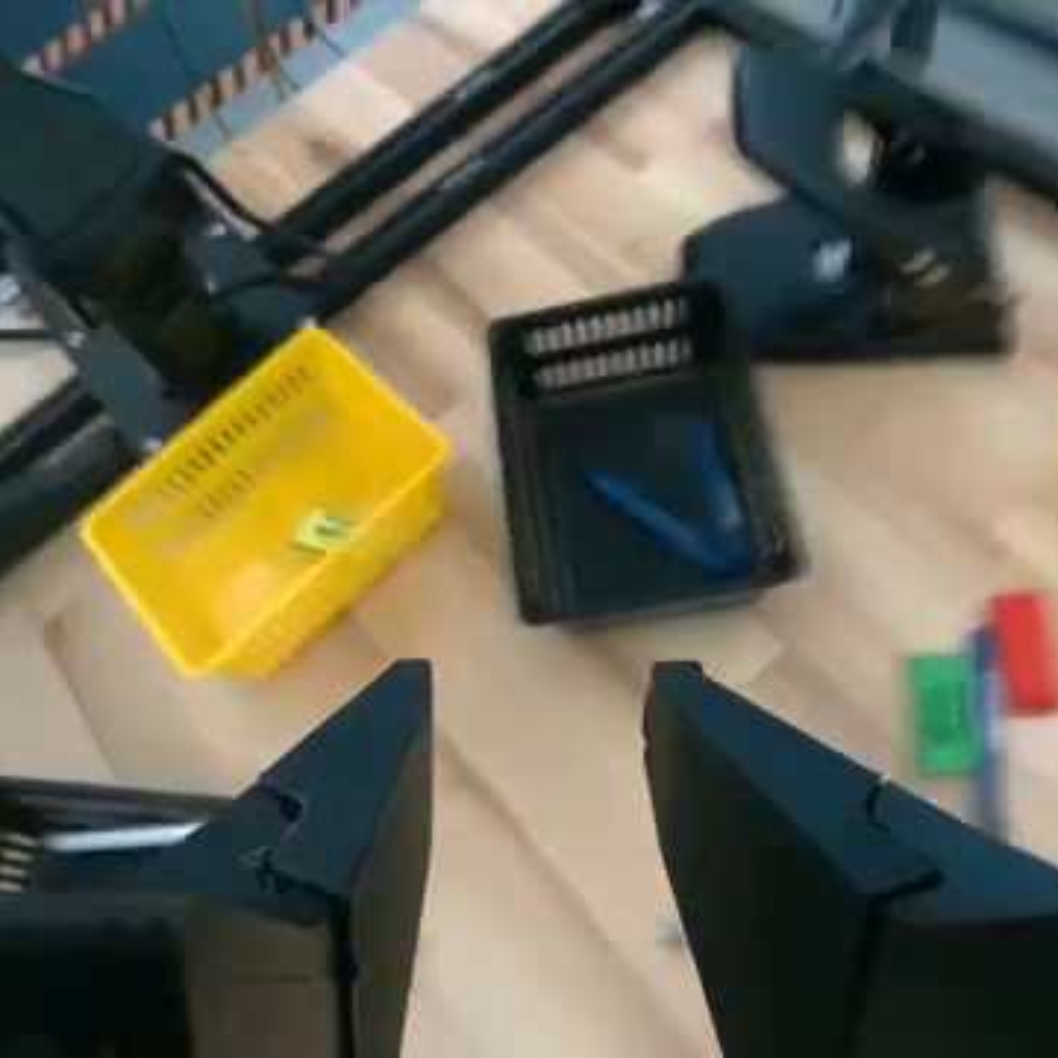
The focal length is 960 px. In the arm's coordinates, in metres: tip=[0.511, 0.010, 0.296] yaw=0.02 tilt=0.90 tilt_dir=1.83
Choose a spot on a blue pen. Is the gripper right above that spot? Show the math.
Blue pen: at (985, 686)
Going straight down, the gripper lands at: (715, 950)
Offset right in the picture ~ 0.116 m
Offset up in the picture ~ 0.093 m
Picture right, in the arm's axes = (cos(yaw), sin(yaw)) = (cos(0.02), sin(0.02)) = (1.000, 0.020)
Picture up, in the arm's axes = (-sin(yaw), cos(yaw)) = (-0.020, 1.000)
Move = offset right * picture right + offset up * picture up = 0.116 * (1.000, 0.020) + 0.093 * (-0.020, 1.000) = (0.114, 0.095) m
Goal = tip + move = (0.511, 0.010) + (0.114, 0.095) = (0.625, 0.105) m
Length of the move = sqrt(0.114**2 + 0.095**2) = 0.148 m
Lined up (within 0.02 m)? 0.148 >= 0.02, so no
